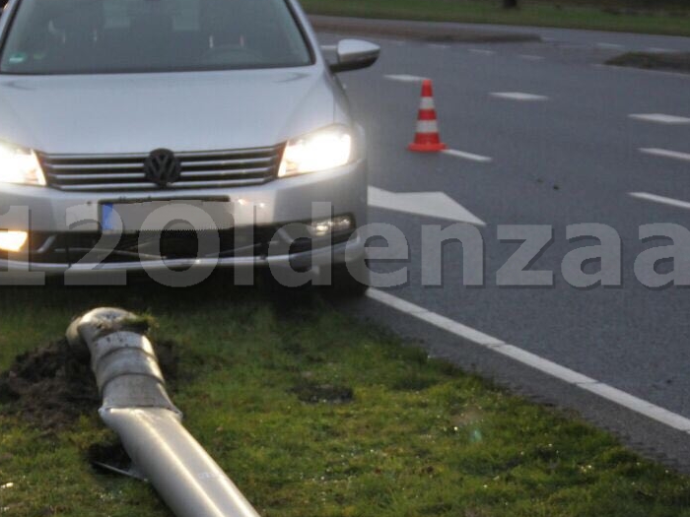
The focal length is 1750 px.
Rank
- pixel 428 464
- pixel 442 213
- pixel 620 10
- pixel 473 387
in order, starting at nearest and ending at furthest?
1. pixel 428 464
2. pixel 473 387
3. pixel 442 213
4. pixel 620 10

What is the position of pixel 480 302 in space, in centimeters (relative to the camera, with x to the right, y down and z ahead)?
(64, 21, 822)

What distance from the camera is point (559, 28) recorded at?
116 ft

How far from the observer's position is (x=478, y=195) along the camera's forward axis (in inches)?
459

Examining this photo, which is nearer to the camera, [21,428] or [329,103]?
[21,428]

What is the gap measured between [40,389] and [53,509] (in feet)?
3.88

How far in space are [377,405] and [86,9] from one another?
3.77 meters

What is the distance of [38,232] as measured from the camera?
7.53 meters

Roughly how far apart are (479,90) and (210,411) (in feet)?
46.6

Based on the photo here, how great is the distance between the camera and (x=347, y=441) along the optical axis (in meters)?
5.62

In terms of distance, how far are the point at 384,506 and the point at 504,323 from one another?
2912 millimetres

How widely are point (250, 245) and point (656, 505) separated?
3049 millimetres

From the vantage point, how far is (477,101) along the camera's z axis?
1838cm

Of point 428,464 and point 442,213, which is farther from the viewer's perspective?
point 442,213

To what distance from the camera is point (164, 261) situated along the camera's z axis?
24.5 feet

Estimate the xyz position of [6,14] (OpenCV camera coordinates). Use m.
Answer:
(-1.76, -1.27, 9.14)

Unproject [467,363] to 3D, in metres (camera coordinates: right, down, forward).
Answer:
(0.49, 0.42, 6.94)

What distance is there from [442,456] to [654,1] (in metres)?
51.0

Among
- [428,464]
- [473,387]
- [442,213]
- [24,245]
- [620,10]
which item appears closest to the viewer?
[428,464]

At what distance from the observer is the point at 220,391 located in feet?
20.6

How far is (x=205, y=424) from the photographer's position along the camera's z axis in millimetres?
5769

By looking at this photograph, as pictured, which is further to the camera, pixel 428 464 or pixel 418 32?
pixel 418 32

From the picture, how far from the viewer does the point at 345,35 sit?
31473mm
